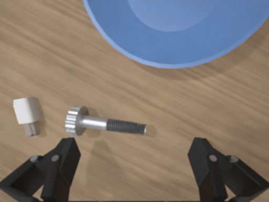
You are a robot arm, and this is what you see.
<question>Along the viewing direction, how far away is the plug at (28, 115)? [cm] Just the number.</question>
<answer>13.8</answer>
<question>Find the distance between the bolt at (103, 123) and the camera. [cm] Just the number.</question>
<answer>12.4</answer>
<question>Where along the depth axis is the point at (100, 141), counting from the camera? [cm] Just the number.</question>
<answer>15.0</answer>
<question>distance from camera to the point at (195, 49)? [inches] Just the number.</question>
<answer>4.2</answer>
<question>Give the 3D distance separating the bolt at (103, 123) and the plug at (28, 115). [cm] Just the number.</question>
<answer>8.0</answer>
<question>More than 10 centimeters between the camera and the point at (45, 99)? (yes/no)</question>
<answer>Yes.</answer>
